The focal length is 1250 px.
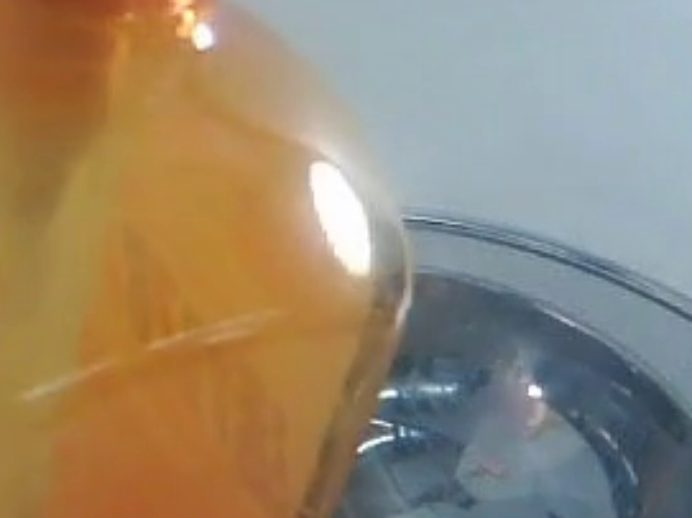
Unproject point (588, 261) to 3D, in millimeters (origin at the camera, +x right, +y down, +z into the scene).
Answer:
(75, 1, 410)

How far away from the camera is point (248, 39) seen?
0.652 meters

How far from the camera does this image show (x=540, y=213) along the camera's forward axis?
584 mm

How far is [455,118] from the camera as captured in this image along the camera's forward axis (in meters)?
0.647

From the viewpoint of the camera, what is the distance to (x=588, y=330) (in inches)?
14.87

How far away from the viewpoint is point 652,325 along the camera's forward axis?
0.391 m

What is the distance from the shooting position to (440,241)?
0.404 metres

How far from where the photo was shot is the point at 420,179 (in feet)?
1.914

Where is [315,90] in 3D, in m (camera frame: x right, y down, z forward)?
(-0.016, -0.083, 0.630)

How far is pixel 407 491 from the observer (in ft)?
1.159

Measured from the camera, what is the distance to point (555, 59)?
29.20 inches
